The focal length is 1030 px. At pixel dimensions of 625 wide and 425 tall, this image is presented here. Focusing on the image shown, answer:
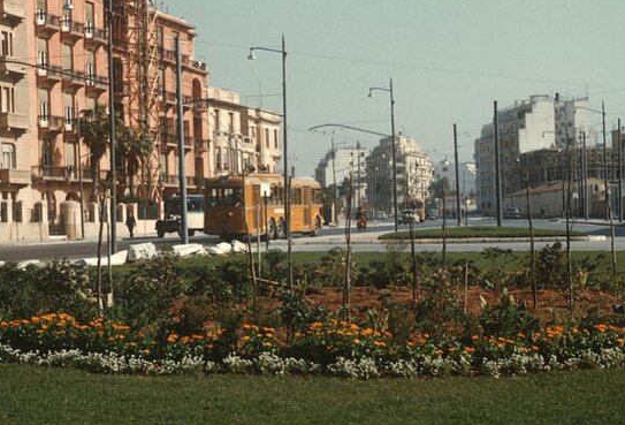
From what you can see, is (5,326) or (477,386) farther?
(5,326)

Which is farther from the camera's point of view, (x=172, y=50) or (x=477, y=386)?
(x=172, y=50)

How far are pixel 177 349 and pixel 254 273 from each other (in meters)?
4.94

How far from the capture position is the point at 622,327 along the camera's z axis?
11691 millimetres

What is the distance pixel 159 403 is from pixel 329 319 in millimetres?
3008

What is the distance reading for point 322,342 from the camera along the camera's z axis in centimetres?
1055

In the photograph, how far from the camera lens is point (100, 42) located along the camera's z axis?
2791 inches

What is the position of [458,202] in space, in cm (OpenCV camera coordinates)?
(899, -64, 6321)

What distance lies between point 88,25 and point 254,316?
62.7 metres

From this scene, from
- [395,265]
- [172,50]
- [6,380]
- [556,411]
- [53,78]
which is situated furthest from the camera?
[172,50]

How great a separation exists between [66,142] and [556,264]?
5665 cm

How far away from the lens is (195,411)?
8.47 metres

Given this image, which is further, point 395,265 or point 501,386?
point 395,265

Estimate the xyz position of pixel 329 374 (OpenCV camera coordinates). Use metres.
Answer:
(0.17, 1.61, 10.19)

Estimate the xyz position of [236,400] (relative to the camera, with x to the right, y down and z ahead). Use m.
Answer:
(-0.66, 1.62, 8.91)

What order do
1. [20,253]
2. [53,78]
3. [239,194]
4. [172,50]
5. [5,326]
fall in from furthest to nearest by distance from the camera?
1. [172,50]
2. [53,78]
3. [239,194]
4. [20,253]
5. [5,326]

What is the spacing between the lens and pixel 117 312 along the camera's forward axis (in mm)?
12131

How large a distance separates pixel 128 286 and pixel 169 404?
5.46 meters

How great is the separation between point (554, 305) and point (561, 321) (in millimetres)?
1946

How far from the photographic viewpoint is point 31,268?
14690mm

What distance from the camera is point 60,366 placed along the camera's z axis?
1089cm

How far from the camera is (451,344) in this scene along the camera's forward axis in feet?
34.7

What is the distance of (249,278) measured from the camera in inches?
589
